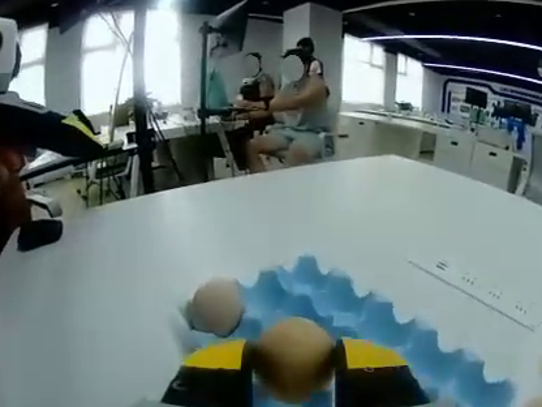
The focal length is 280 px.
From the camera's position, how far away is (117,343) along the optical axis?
0.196 meters

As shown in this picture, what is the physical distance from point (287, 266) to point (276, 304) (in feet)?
0.307

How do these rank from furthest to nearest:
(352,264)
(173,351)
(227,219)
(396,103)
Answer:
(396,103) → (227,219) → (352,264) → (173,351)

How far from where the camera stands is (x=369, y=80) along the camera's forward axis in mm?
5459

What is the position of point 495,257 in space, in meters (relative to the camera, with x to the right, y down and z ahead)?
(0.343, 0.081, 0.310)

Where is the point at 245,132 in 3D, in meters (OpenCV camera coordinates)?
(-0.219, -0.599, 2.256)

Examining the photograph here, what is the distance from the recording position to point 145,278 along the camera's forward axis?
0.954 feet

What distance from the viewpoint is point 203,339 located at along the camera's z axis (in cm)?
17.7

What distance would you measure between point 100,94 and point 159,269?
4475mm

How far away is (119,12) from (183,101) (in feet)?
6.569

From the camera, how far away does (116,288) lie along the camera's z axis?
26.8 cm

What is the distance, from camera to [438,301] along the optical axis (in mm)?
244

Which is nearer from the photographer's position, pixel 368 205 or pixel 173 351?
pixel 173 351

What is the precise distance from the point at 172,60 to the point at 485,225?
471.4 cm

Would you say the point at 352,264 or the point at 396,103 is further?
the point at 396,103

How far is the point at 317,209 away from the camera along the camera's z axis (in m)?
0.484

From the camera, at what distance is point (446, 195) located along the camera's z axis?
57.1 cm
